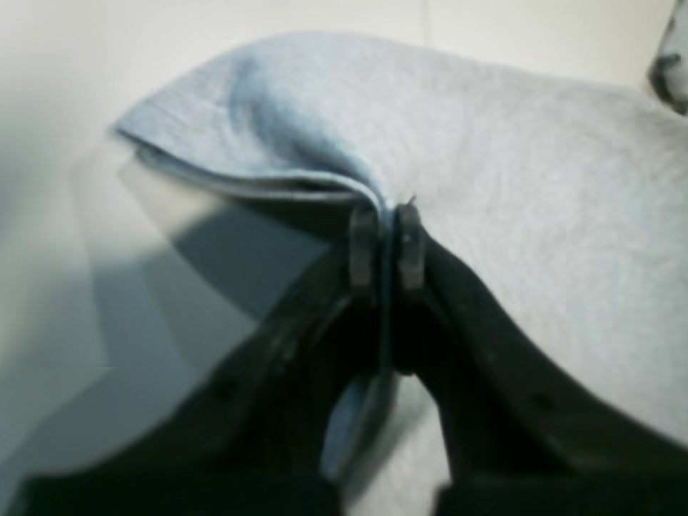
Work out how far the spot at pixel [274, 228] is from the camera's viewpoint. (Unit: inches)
About 6.6 in.

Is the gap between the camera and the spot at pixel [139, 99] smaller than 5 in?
No.

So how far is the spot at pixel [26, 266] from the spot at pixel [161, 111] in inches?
About 2.8 in.

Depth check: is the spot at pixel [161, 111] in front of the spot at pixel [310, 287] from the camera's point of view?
No.

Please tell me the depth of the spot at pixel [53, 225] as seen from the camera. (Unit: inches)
About 6.0 in.

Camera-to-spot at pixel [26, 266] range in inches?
About 5.9 in.

